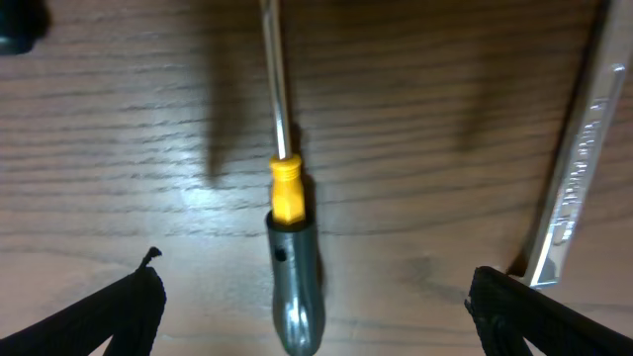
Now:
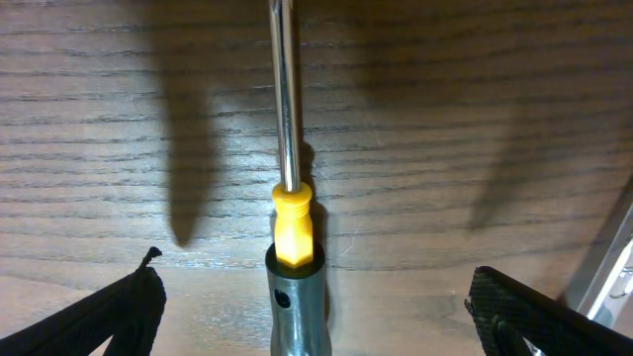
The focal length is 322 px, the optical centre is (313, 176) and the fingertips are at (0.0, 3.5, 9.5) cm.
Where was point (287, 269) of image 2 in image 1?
[283, 225]
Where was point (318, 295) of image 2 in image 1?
[311, 252]
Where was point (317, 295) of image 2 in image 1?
[310, 251]
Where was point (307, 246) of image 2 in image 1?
[299, 205]
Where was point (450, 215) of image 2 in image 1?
[417, 181]
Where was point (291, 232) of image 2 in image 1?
[285, 192]
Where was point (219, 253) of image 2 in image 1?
[226, 223]
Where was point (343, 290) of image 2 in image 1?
[333, 255]
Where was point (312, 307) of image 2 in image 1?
[305, 261]
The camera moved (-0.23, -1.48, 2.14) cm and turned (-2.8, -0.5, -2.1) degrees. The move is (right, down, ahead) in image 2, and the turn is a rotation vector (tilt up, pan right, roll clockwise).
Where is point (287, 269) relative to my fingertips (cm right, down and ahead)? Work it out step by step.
Match in image 1: (283, 225)
Lens distortion: small
With the camera's turn undone = (283, 225) rotated by (2.8, 0.5, 2.1) degrees = (285, 208)
Disparity in y = 208 - 269 = -61 px
Pixels from centre = 208 - 176 = 32 px
Depth = (focal length * move down - pixels from centre * move ahead) / disparity = (322 * (-1.48) - 32 * 2.14) / (-61) = (-476.56 - 68.48) / (-61) = -545.04 / (-61) = 8.9 cm
Right of the camera = (x - centre x) * depth / focal length = (287 - 313) * 8.9 / 322 = -0.7 cm
Down from the camera = (y - centre y) * depth / focal length = (269 - 176) * 8.9 / 322 = 2.6 cm
From the fingertips = (right, down, depth) - fingertips = (-0.7, 2.6, 8.9) - (0.0, 3.5, 9.5) = (-0.7, -0.9, -0.6) cm
If I closed now, would that point be between the fingertips? maybe
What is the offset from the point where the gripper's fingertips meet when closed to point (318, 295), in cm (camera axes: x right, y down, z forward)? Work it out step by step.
Match in image 1: (311, 252)
Lens distortion: small
With the camera's turn undone = (311, 252) rotated by (2.8, 0.5, 2.1) degrees = (311, 235)
Disparity in y = 235 - 295 = -60 px
Pixels from centre = 235 - 176 = 59 px
Depth = (focal length * move down - pixels from centre * move ahead) / disparity = (322 * (-1.48) - 59 * 2.14) / (-60) = (-476.56 - 126.26) / (-60) = -602.82 / (-60) = 10.0 cm
Right of the camera = (x - centre x) * depth / focal length = (318 - 313) * 10.0 / 322 = 0.2 cm
Down from the camera = (y - centre y) * depth / focal length = (295 - 176) * 10.0 / 322 = 3.7 cm
From the fingertips = (right, down, depth) - fingertips = (0.2, 3.7, 10.0) - (0.0, 3.5, 9.5) = (0.2, 0.2, 0.5) cm
If I closed now, would that point be between the fingertips? yes
